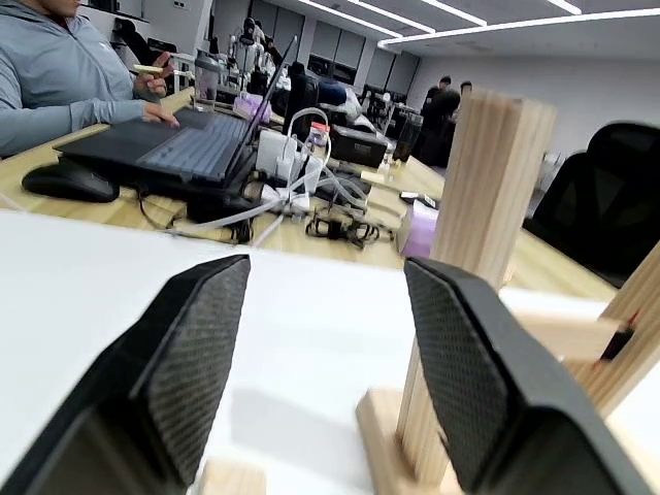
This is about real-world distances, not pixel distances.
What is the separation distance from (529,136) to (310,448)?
9.10 inches

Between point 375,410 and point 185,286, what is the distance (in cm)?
21.7

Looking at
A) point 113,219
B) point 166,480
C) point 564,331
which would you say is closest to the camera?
point 166,480

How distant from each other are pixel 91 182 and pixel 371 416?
0.488 meters

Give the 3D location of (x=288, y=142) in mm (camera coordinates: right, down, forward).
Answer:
(-79, -228, 634)

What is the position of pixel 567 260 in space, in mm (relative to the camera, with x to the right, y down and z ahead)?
(616, 14, 800)

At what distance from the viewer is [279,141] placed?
0.636 metres

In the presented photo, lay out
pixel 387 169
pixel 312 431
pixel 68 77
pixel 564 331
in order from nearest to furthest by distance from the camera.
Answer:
pixel 564 331
pixel 312 431
pixel 68 77
pixel 387 169

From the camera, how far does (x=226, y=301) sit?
0.082 metres

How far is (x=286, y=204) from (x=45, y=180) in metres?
0.348

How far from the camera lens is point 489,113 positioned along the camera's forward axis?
12.0cm

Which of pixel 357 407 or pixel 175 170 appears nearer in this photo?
pixel 357 407

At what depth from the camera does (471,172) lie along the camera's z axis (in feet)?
0.423

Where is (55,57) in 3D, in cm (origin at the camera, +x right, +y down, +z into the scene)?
(-71.4, -51.8, 80.0)

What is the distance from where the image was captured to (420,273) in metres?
0.087

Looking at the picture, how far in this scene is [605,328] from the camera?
19.4cm

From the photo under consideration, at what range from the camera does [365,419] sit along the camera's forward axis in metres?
0.251

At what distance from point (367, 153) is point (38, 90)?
945 millimetres

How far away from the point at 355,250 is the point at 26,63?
37.57 inches

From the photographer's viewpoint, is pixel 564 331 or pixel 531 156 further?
pixel 564 331

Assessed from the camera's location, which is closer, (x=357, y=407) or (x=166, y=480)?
(x=166, y=480)

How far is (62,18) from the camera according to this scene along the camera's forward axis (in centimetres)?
82.1

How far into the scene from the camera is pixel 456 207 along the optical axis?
5.37 inches
